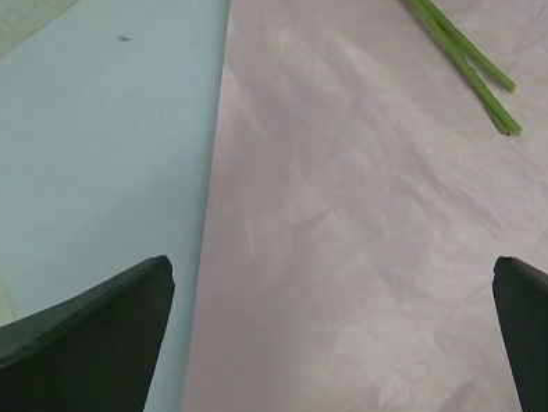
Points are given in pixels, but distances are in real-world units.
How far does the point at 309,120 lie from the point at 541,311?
0.787 ft

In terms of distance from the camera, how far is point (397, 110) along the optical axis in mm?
330

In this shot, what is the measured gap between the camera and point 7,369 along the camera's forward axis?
0.265ft

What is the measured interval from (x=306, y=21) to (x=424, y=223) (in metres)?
0.143

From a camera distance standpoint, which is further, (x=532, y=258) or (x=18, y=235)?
(x=18, y=235)

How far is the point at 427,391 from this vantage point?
13.76 inches

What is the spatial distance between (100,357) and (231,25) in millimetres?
259

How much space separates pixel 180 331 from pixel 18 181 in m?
0.137

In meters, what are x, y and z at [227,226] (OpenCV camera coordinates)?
(-0.028, 0.012, 0.347)

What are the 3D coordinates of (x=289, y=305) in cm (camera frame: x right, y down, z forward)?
(1.1, 6.3, 34.8)

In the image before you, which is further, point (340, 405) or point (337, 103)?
point (340, 405)

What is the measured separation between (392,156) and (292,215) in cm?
7.2

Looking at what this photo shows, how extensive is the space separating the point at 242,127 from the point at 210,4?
0.244 feet

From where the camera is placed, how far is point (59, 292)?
367 millimetres

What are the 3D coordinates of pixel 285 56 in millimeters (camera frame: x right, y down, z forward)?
(8, -90, 329)

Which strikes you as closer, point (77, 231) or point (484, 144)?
point (484, 144)

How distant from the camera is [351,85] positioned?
329mm

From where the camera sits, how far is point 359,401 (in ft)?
1.156

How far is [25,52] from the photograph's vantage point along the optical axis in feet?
1.126

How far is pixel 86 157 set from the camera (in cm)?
35.1

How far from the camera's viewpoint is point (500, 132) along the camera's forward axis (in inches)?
12.92
